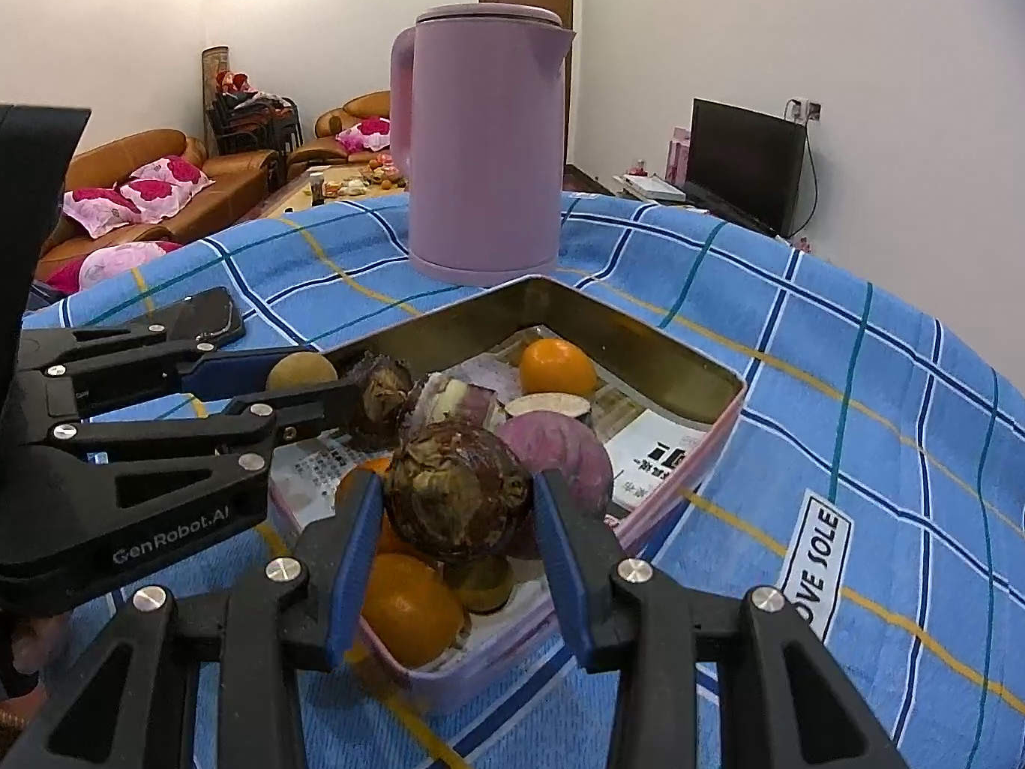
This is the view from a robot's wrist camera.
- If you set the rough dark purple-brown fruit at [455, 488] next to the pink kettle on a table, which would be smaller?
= rough dark purple-brown fruit
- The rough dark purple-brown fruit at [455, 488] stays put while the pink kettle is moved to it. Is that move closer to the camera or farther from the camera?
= closer
